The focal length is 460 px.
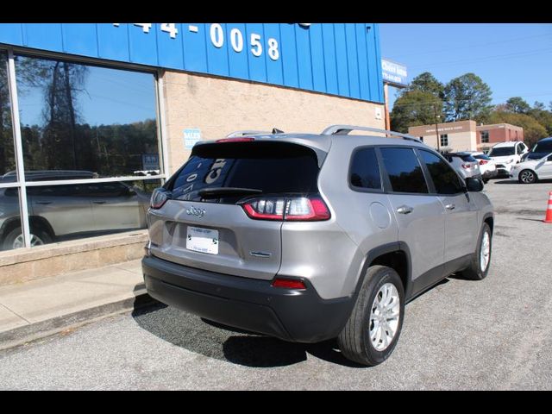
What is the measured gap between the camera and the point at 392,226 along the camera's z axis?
11.7 ft

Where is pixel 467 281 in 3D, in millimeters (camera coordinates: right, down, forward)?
(2383, 927, 5703)

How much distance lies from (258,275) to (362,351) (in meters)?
0.98

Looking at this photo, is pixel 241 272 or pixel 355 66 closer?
pixel 241 272

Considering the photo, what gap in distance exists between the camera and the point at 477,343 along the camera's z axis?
384 cm

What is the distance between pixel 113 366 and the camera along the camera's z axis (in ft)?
11.9

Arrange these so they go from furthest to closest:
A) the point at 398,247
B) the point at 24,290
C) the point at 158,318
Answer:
the point at 24,290 > the point at 158,318 > the point at 398,247

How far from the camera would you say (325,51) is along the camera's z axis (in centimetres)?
1091

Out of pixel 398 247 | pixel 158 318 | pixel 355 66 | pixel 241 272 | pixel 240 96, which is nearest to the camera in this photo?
pixel 241 272

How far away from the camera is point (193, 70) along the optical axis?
324 inches

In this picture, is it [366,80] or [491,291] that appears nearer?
[491,291]

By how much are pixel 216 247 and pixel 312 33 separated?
8564 mm

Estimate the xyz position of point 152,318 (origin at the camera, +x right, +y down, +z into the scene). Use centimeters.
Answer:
(-127, 115, 471)

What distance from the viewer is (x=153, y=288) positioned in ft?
12.0

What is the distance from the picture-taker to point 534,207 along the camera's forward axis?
1268 centimetres

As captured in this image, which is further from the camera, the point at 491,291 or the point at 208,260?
the point at 491,291

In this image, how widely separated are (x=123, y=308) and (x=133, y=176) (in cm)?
312

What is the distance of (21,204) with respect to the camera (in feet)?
20.6

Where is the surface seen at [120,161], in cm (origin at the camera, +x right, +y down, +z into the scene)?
(-253, -74, 746)

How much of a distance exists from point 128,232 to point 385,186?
200 inches

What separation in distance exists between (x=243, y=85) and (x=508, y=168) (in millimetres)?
19036

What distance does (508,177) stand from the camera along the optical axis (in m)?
24.4

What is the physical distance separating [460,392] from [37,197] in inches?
231
